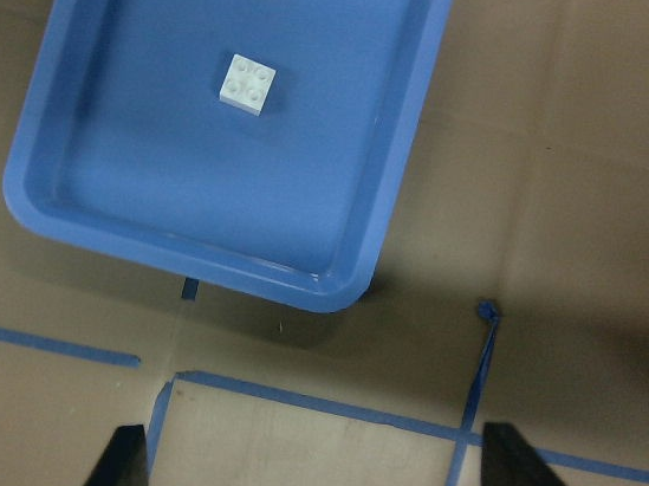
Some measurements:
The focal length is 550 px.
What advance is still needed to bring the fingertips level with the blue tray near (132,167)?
About 259 mm along the axis.
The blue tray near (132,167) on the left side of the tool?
Yes
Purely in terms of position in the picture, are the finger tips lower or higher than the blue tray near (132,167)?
In the picture, the finger tips appear lower than the blue tray near (132,167).
